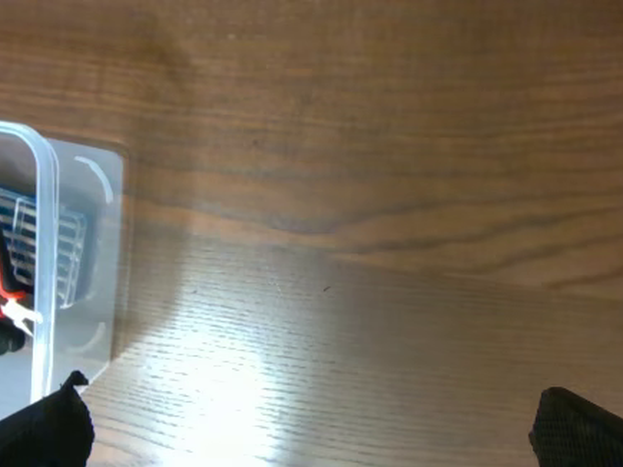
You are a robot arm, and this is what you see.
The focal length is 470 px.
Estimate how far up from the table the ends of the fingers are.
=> 0.224 m
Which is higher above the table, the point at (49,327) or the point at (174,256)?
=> the point at (49,327)
